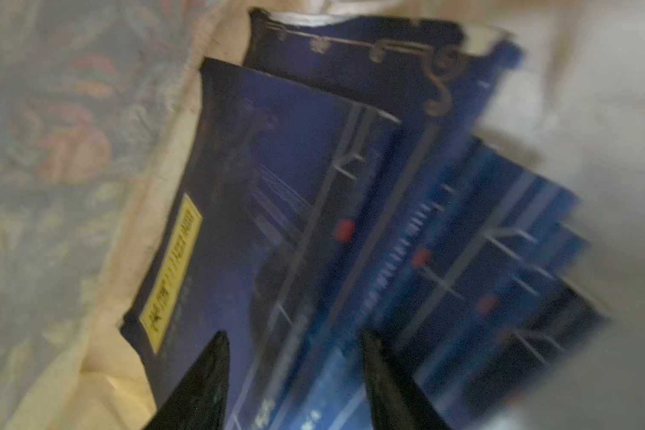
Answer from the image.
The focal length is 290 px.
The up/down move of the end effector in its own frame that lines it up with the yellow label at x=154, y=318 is 5.0 cm down.
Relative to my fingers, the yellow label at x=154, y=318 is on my left.
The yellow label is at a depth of 16.8 cm.
